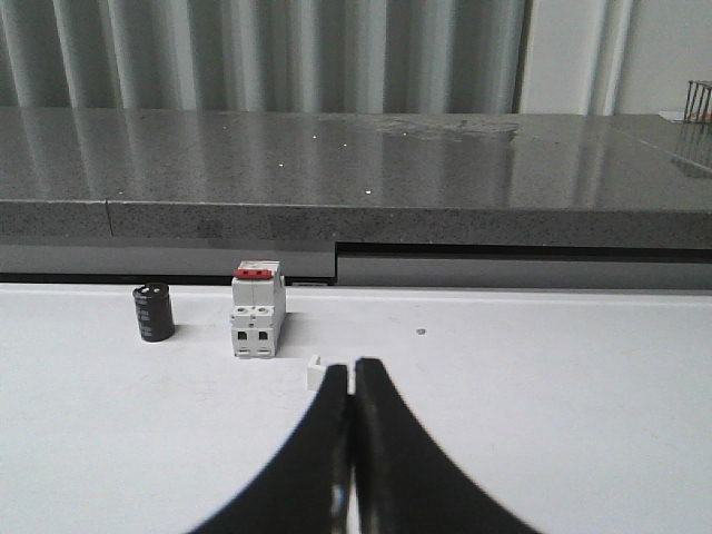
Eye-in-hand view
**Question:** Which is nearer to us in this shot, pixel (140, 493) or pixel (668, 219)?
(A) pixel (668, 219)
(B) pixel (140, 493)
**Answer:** (B)

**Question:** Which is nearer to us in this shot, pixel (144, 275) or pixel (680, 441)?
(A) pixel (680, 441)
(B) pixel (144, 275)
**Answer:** (A)

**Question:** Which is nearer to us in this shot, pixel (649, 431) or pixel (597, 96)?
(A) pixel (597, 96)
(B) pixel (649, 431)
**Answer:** (B)

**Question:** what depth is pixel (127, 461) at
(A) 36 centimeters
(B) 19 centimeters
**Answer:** (A)

